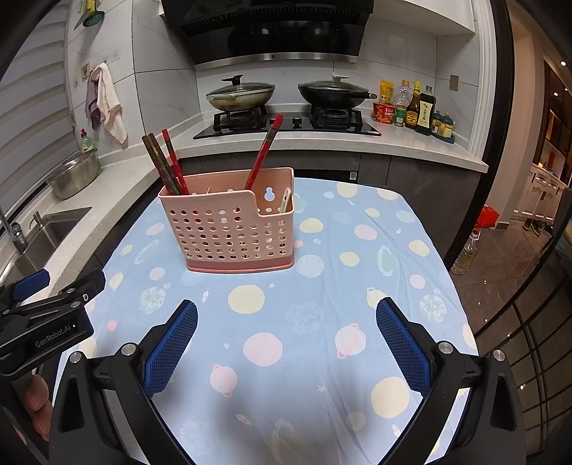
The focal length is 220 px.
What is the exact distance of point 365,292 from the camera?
12.22 inches

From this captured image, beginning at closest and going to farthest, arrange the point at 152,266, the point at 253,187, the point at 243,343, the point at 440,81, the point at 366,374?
the point at 366,374 → the point at 243,343 → the point at 253,187 → the point at 152,266 → the point at 440,81

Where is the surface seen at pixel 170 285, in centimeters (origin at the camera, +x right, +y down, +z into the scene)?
(-19.2, 7.3, 32.2)

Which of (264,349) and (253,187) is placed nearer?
(264,349)

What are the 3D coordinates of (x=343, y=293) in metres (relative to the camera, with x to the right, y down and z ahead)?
(0.082, 0.078, 0.311)

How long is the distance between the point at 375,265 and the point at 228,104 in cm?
84.5

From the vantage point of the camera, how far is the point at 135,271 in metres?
0.334

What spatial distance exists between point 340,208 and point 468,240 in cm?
114.9

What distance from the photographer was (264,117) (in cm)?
94.2

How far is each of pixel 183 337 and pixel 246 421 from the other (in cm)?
17.6

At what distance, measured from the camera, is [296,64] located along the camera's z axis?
927 millimetres

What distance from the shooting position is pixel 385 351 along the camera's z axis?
0.784 feet

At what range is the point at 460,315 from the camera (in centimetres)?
26.1

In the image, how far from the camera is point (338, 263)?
35.6cm

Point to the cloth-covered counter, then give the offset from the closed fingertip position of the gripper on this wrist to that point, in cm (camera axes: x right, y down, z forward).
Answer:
(393,250), offset (19.3, -1.8, 24.5)

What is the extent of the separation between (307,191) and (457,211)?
0.833 meters

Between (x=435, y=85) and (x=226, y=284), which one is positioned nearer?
(x=226, y=284)

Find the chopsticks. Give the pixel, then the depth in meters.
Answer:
(164, 165), 0.271 meters

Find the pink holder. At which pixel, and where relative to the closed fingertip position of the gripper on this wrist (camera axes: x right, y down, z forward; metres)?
(228, 229), offset (-0.080, -0.052, 0.163)

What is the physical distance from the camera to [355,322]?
27.5cm
